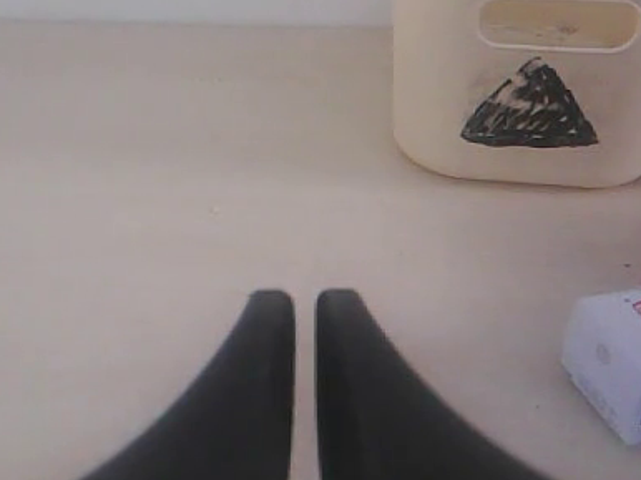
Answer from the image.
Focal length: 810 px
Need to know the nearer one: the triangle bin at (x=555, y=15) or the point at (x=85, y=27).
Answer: The triangle bin at (x=555, y=15), by the look of it.
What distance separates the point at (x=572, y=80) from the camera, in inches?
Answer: I'd say 17.2 in.
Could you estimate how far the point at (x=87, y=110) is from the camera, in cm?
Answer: It's roughly 56.4 cm from the lens.
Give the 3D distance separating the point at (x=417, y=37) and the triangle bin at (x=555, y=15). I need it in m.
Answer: About 0.123 m, straight-line.
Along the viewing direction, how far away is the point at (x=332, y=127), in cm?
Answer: Approximately 55.0 cm.
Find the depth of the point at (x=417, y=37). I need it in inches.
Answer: I'd say 17.3 in.
